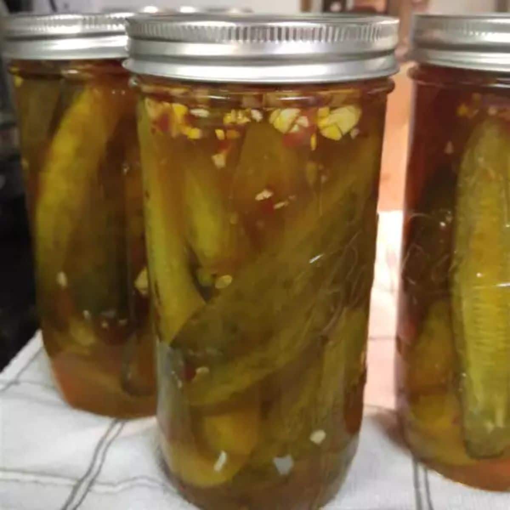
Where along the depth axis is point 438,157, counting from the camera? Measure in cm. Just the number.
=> 42
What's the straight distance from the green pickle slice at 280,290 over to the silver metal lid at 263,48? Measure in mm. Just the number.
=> 87
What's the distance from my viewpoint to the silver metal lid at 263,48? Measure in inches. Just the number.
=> 14
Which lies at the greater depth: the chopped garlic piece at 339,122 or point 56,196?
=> point 56,196
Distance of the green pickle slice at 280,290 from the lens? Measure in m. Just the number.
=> 0.39
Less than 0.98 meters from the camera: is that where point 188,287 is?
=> Yes.
